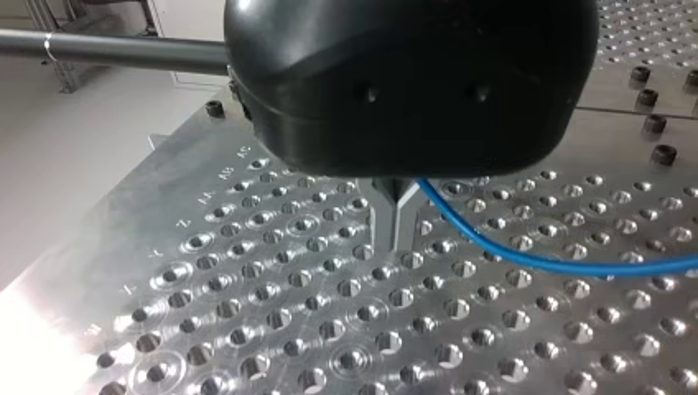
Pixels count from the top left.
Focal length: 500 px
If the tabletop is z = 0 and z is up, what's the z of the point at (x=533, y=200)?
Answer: Approx. 0.0 centimeters.
